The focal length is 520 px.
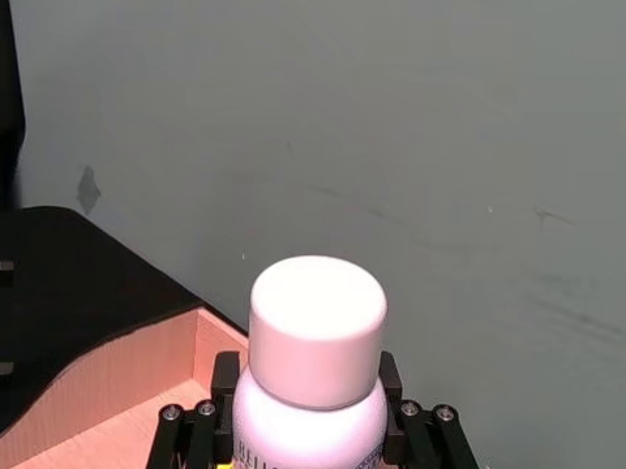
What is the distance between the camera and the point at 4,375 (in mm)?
278

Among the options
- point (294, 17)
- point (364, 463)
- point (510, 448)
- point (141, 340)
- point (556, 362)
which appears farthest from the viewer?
point (294, 17)

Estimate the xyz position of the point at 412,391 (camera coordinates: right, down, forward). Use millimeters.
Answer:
(83, 132, 443)

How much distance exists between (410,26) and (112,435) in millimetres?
337

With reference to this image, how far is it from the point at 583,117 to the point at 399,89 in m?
0.129

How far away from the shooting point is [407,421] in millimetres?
141

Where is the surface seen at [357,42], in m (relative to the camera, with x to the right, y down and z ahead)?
(0.036, -0.154, 0.405)

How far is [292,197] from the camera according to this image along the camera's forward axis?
0.485m

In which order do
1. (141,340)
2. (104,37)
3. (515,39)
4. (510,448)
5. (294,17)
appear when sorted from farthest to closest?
(104,37)
(294,17)
(510,448)
(515,39)
(141,340)

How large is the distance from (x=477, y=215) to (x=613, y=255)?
87mm

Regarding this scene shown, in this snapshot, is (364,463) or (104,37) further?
(104,37)

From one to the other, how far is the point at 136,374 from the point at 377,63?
28.4cm

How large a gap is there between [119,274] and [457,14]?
0.480 meters

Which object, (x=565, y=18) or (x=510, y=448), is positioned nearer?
(x=565, y=18)

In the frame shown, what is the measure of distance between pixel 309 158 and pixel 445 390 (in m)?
0.225

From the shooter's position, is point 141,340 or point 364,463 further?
point 141,340

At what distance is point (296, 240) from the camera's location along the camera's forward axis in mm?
493

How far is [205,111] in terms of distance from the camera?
539mm

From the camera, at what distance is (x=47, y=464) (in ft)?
0.876

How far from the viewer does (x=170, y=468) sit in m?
0.120

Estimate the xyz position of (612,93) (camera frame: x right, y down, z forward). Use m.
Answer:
(0.175, -0.083, 0.305)

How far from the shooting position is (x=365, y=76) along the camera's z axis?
1.333ft

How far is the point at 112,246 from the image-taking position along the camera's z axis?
27.09 inches
